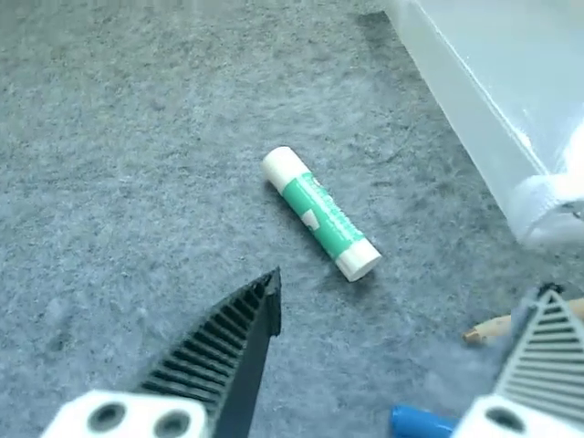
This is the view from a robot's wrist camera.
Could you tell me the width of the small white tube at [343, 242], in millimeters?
19 mm
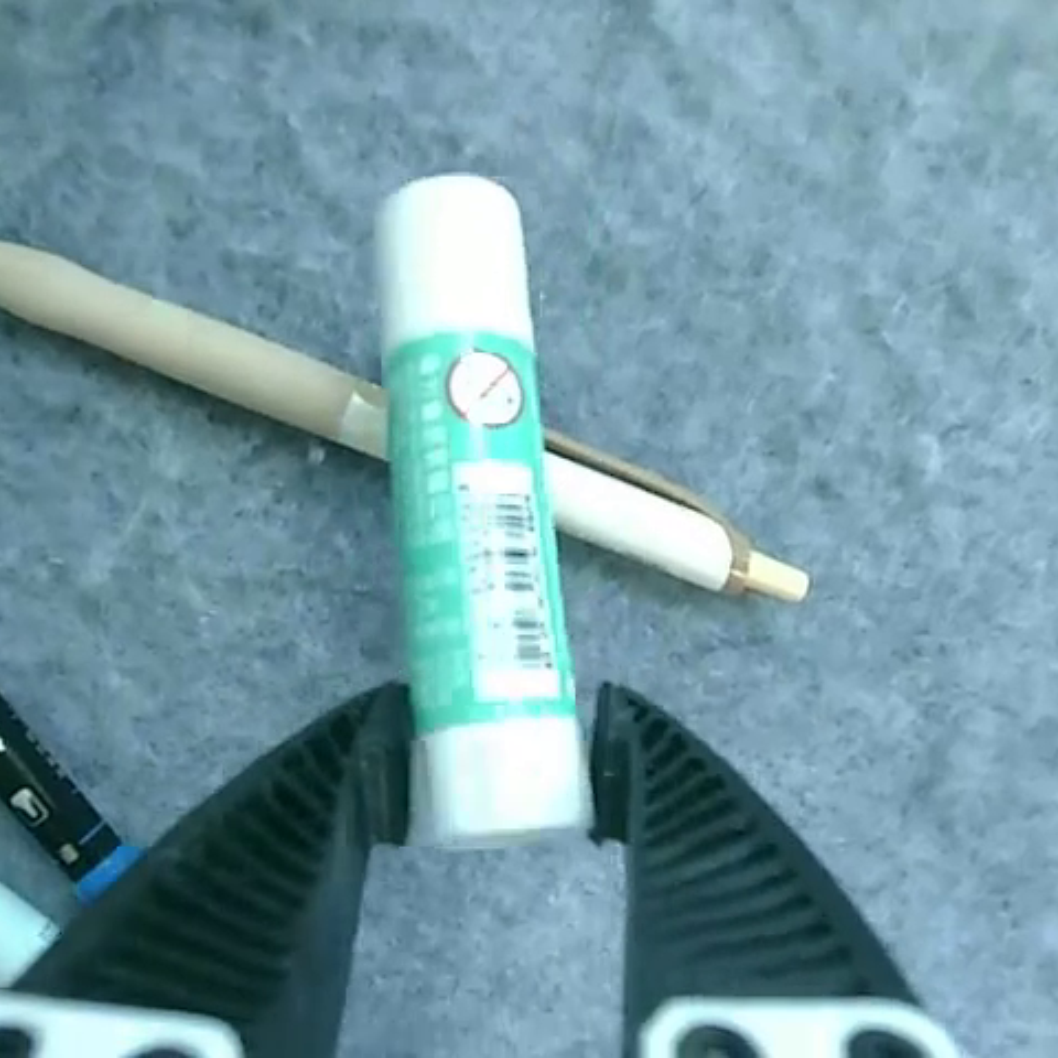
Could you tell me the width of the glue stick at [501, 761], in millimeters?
19 mm
